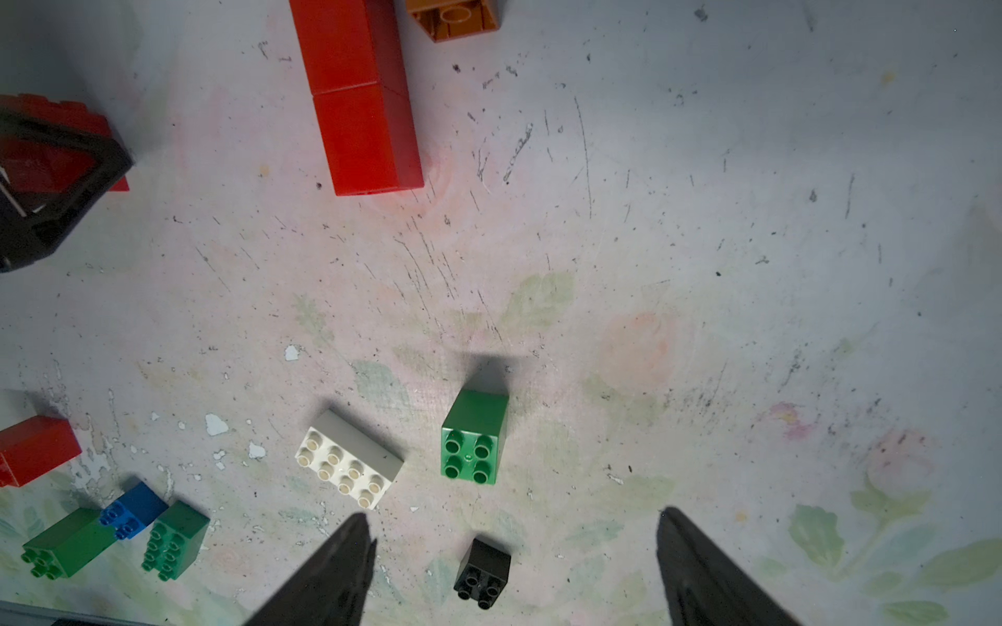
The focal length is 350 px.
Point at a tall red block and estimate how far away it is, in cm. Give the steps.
Position in the image: (349, 37)
Edges: (314, 100), (406, 85)
Apparent size = √((406 - 314)² + (100 - 85)²) = 93 px
True size ≈ 4.2 cm
Depth = focal length × true size / apparent size = 350 × 4.2 / 93 = 15.8 cm
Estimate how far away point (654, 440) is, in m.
0.218
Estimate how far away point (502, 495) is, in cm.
25.0
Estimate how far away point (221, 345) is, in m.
0.246
